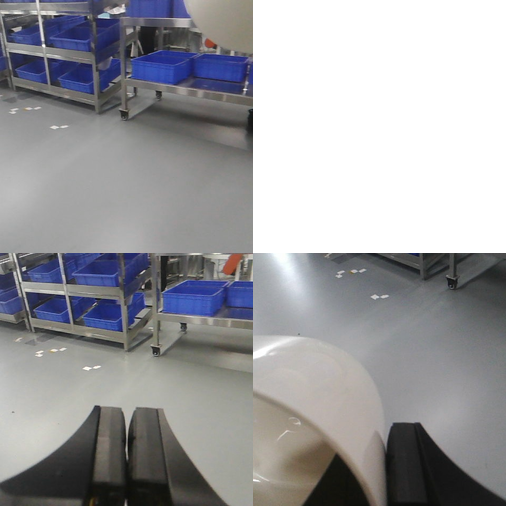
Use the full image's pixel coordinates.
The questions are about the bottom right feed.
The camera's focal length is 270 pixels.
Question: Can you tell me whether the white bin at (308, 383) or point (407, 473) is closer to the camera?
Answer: Point (407, 473).

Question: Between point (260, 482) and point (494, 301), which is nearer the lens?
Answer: Point (260, 482).

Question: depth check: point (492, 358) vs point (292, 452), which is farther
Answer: Point (492, 358).

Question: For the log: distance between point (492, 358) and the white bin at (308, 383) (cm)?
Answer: 146.4cm.

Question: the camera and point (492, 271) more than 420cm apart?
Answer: No.

